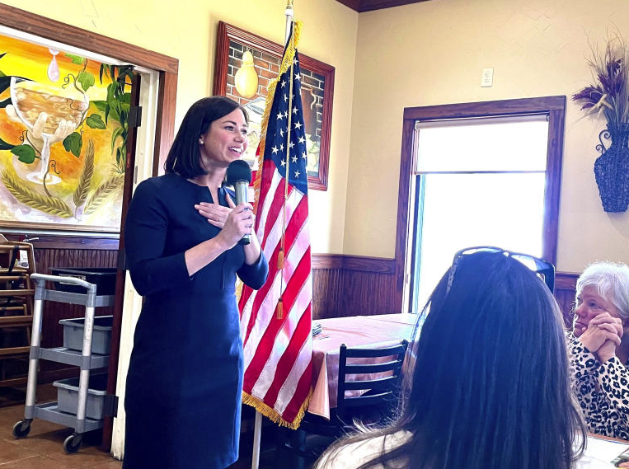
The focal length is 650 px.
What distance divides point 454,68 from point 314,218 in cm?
154

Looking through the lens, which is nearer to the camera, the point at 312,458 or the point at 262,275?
the point at 262,275

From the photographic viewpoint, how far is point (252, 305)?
2.86 metres

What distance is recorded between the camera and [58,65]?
210 inches

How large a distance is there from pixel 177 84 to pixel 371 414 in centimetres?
224

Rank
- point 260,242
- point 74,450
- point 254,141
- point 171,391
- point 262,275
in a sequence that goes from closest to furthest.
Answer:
point 171,391, point 262,275, point 260,242, point 74,450, point 254,141

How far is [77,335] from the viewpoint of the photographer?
12.9 ft

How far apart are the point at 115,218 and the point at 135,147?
2124 millimetres

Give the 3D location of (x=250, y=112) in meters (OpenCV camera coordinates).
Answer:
(-0.43, -0.81, 4.36)

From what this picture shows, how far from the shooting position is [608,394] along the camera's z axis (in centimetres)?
190

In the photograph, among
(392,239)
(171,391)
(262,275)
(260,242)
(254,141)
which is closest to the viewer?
(171,391)

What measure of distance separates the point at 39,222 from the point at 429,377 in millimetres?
4935

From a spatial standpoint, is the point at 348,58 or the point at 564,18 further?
the point at 348,58

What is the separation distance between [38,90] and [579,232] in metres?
4.21

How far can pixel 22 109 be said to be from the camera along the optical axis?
515cm

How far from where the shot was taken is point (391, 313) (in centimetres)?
519

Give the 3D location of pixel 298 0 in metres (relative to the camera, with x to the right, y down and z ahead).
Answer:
(-0.12, -1.71, 4.85)

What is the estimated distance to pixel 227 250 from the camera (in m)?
1.93

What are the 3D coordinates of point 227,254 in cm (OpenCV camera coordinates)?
(-26, 6, 193)

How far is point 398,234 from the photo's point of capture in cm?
515

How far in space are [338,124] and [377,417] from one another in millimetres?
2954

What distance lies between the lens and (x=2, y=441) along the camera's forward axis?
12.6 feet

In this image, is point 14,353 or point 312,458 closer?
point 312,458
